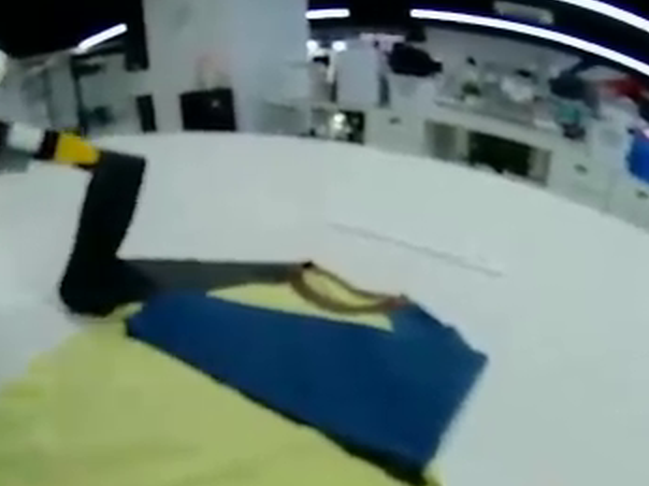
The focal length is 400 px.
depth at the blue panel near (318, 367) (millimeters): 310
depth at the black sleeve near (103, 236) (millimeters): 353
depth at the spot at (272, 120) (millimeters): 3024
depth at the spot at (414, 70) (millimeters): 4076
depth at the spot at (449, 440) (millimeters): 252
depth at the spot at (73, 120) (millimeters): 4950
